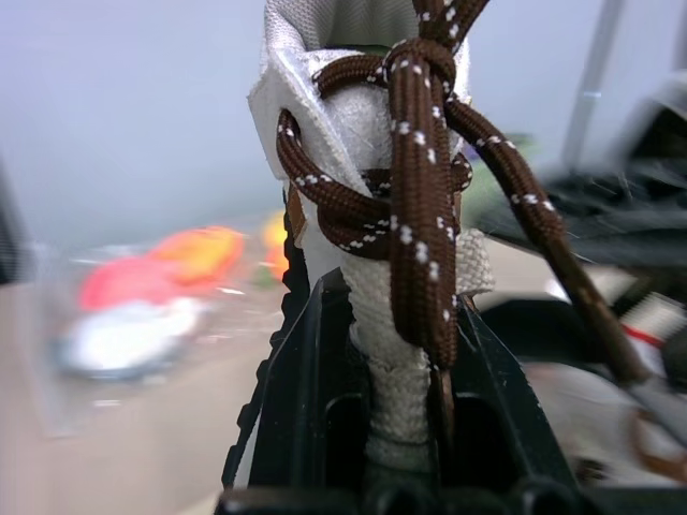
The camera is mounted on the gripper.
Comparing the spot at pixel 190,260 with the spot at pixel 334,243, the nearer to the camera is the spot at pixel 334,243.
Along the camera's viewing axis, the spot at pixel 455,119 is 0.065 metres out.
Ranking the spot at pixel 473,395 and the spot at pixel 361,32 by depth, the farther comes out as the spot at pixel 361,32.
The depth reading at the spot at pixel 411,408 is 0.060 metres.
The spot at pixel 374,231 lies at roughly 0.061 metres from the camera.
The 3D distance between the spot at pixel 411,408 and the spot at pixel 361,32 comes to 0.079 metres.
